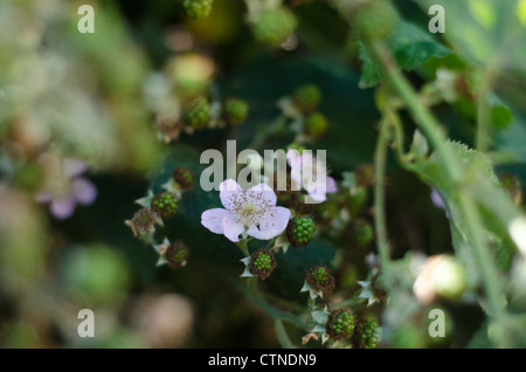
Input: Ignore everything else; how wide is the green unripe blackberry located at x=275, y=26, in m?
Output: Roughly 0.011 m.
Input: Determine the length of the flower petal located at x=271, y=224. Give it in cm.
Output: Approximately 1.2 cm.
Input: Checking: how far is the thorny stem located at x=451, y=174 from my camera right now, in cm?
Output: About 24.5 cm.
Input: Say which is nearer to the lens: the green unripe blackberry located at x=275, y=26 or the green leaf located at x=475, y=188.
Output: It looks like the green leaf is nearer.
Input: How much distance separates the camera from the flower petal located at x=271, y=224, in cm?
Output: It's about 25.7 cm away.
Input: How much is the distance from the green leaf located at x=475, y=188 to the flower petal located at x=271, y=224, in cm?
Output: Estimated: 5.7 cm.
